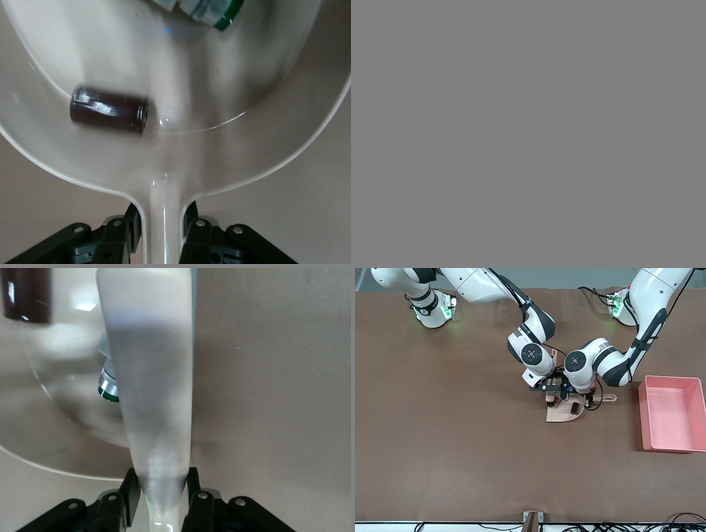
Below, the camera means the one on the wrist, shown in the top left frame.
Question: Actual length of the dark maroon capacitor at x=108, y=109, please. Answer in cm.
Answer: 5.9 centimetres.

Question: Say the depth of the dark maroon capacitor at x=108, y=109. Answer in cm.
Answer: 16.7 centimetres.

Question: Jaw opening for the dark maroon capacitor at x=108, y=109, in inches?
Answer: 1.2 inches.

